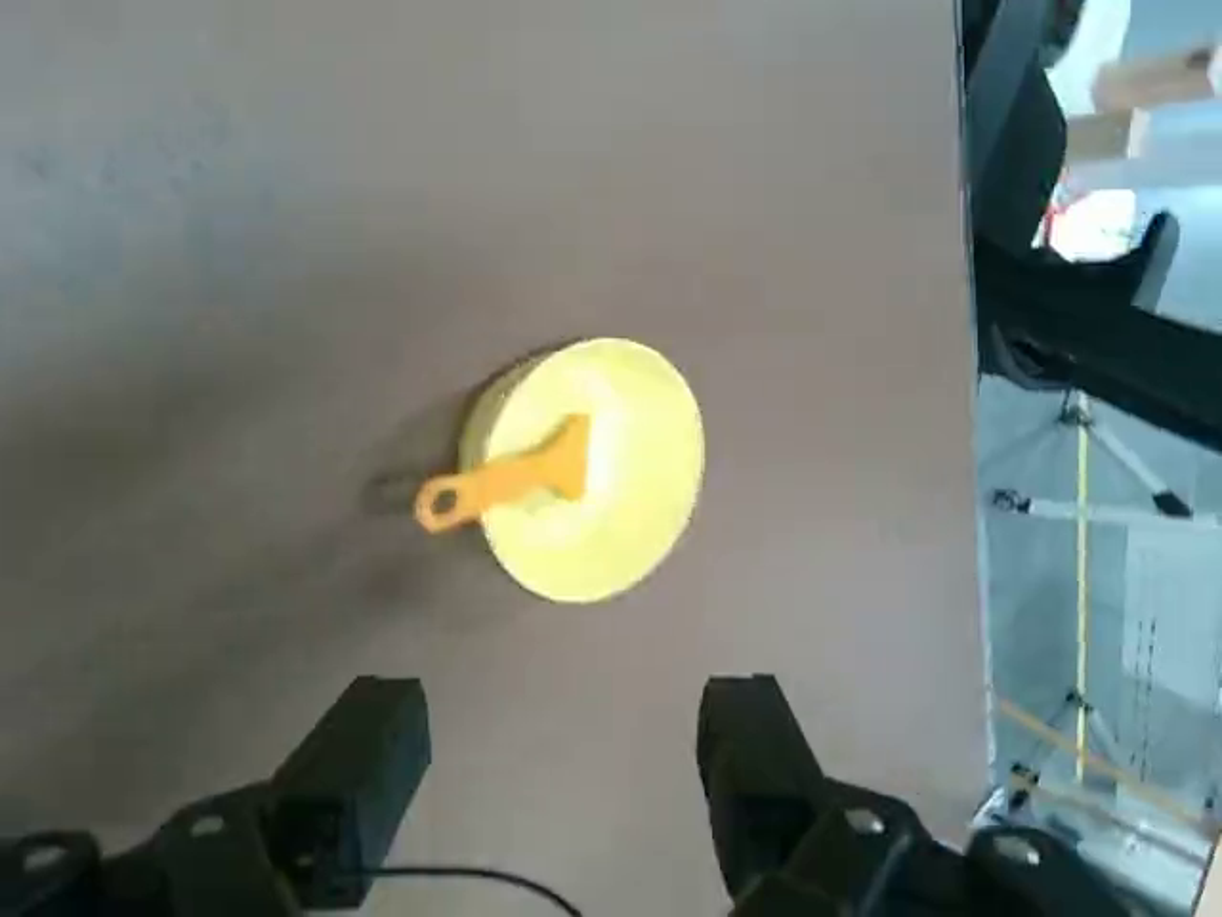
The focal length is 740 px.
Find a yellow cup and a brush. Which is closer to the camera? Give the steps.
Yellow cup: pixel (594, 472), depth ≈ 37.5 cm
Brush: pixel (503, 484), depth ≈ 30.0 cm
Comparison: 30.0 < 37.5
Answer: brush
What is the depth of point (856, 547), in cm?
54.3
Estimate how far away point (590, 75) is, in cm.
33.3
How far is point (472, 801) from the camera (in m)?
0.380
